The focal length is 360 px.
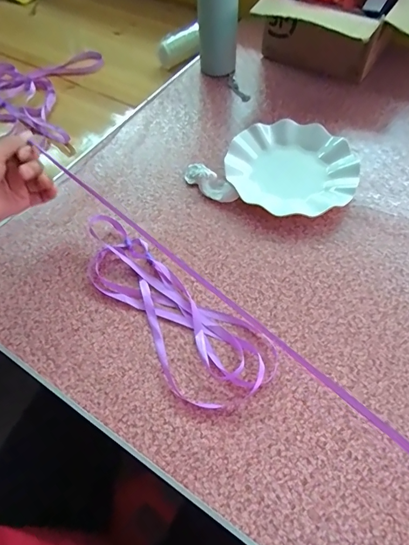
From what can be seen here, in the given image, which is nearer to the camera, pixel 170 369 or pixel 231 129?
pixel 170 369

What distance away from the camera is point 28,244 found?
1.587 feet

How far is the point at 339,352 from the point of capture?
1.304 ft

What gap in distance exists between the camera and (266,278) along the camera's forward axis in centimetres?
44.8

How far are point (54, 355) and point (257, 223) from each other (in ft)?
0.978

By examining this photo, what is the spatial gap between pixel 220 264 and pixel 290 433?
8.14 inches

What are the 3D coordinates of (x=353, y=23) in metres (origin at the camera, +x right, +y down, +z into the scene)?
(0.218, -0.364, 0.533)

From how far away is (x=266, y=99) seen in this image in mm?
626

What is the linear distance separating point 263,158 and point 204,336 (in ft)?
0.944

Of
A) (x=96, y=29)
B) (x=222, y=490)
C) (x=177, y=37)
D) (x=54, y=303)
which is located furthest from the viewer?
(x=96, y=29)

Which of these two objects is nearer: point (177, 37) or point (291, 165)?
point (291, 165)

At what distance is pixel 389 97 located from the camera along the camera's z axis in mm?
611

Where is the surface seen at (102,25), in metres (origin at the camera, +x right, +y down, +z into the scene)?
(-0.293, -0.709, 1.045)

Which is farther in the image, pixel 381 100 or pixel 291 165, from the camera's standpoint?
pixel 381 100

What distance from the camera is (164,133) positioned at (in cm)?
59.1

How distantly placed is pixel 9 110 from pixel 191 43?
36.3 cm

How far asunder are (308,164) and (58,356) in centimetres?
41.9

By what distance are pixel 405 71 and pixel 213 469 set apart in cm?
70.0

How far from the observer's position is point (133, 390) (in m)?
0.381

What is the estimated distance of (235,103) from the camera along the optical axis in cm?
61.9

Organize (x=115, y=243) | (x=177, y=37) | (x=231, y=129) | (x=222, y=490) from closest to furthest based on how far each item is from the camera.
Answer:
(x=222, y=490) < (x=115, y=243) < (x=231, y=129) < (x=177, y=37)

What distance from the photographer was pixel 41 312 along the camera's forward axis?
43.3 centimetres

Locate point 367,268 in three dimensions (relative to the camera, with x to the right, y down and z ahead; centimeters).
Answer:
(20.1, -0.5, 45.1)
